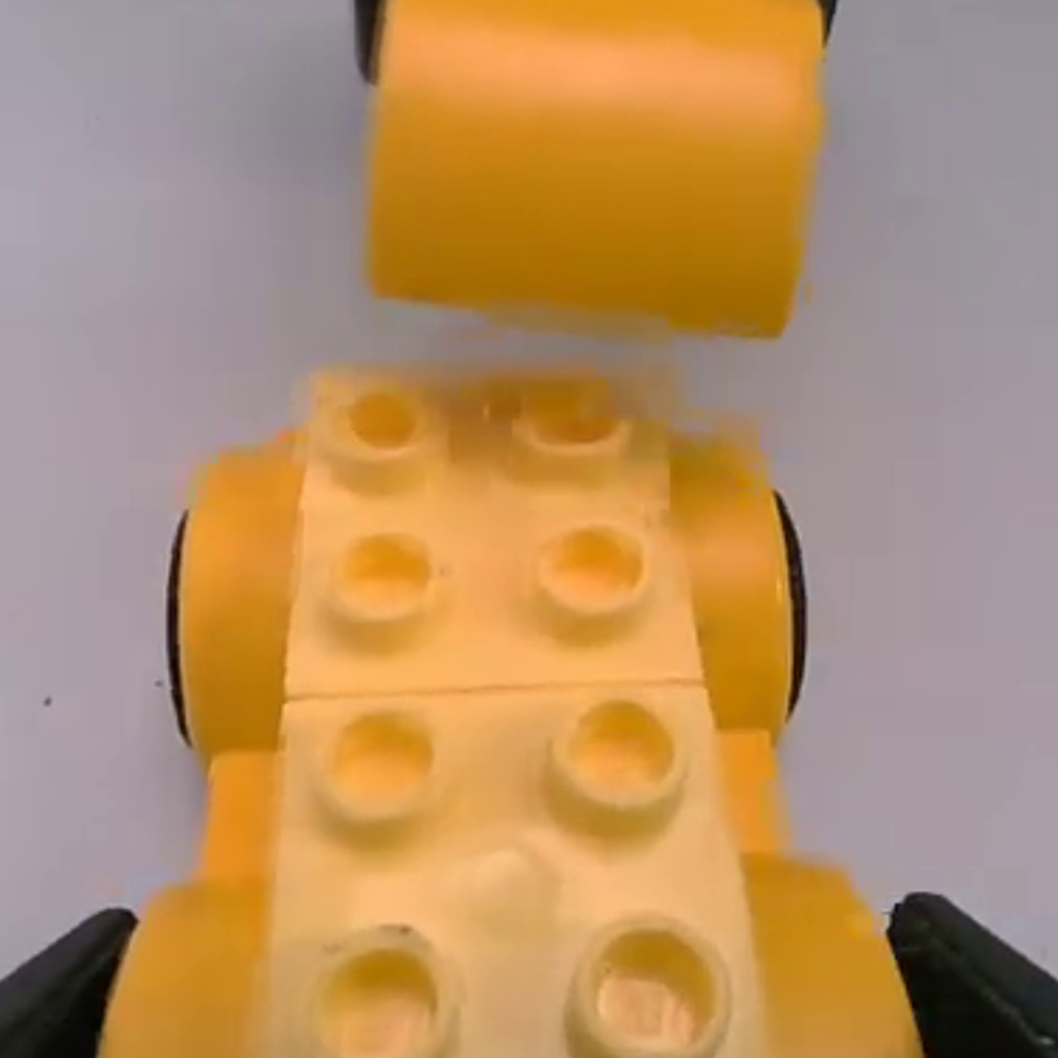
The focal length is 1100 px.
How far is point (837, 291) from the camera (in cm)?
17.6
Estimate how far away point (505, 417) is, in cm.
10.3
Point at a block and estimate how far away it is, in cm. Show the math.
Location: (589, 161)
Endpoints: (370, 108), (820, 108)
Span in pixels = 820 − 370 = 450 px
Physical span ≈ 3.3 cm
Distance from the camera = focal length × physical span ÷ span in pixels = 1100 × 3.3 ÷ 450 = 8.1 cm
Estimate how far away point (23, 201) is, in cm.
18.8
